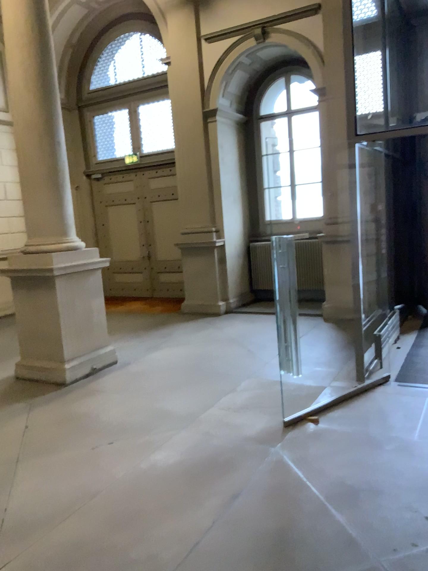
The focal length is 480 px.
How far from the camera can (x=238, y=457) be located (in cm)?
343

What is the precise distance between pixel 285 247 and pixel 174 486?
1.93 meters

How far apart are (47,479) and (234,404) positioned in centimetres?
174

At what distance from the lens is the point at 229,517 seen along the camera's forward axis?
275cm

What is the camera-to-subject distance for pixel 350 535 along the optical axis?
251 cm

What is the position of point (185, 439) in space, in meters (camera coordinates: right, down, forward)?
(-0.23, 1.22, 3.76)

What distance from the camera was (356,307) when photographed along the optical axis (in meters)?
4.66

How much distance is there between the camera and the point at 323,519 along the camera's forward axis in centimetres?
266

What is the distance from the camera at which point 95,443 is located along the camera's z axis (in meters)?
3.78

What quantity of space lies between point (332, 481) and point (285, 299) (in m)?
1.37

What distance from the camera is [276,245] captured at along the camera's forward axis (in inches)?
148

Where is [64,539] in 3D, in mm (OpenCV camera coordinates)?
(-834, 1419, 2654)

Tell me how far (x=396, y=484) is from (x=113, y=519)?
5.67ft

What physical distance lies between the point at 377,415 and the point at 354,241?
162 cm

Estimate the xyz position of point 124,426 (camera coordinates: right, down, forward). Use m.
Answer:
(-0.77, 1.21, 4.08)

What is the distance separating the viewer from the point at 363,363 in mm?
4645

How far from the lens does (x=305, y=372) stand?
492 cm
